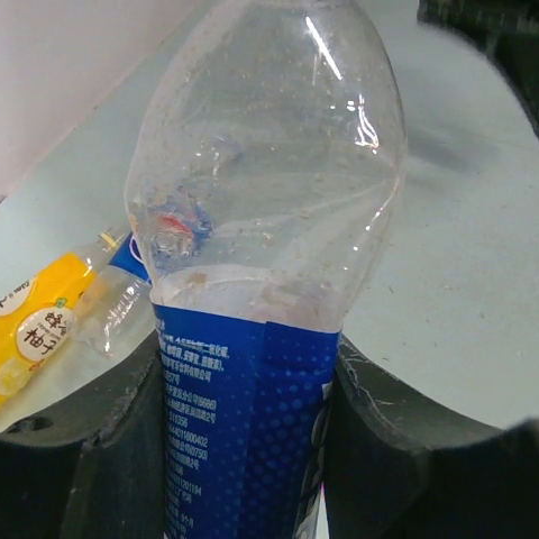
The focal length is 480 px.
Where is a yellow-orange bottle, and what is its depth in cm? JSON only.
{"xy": [15, 336], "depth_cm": 39.5}
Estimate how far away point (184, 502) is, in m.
0.10
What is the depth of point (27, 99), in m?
0.59
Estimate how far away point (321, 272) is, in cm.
9.5
